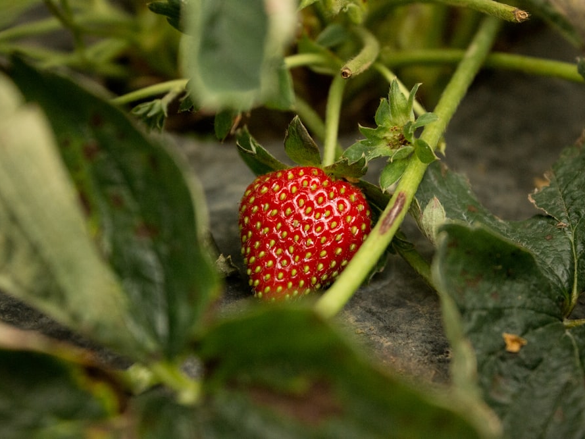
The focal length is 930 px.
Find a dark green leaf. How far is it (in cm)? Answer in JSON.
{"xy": [133, 208], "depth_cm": 18.1}
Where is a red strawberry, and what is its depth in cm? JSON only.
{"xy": [300, 231], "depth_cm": 22.8}
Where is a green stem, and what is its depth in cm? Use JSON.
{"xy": [410, 175], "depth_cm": 22.4}
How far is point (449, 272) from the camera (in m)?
0.19
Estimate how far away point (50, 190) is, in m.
0.16
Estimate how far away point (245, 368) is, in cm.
16.9
